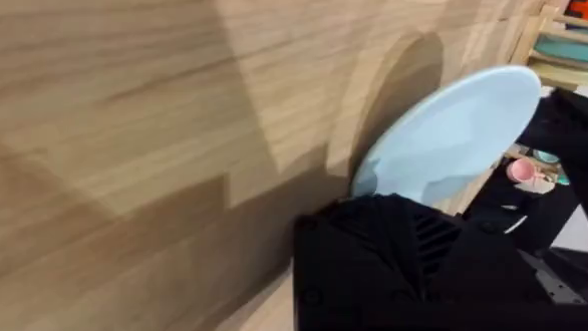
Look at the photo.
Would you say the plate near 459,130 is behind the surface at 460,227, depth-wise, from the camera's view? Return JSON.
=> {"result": true}
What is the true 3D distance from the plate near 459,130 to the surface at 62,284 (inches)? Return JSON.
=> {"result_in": 8}
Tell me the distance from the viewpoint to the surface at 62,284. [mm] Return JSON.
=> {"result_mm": 79}
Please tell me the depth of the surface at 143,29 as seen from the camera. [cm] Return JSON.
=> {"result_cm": 7}
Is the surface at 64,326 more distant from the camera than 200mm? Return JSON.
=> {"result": false}
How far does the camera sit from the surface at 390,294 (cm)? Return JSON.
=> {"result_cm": 11}
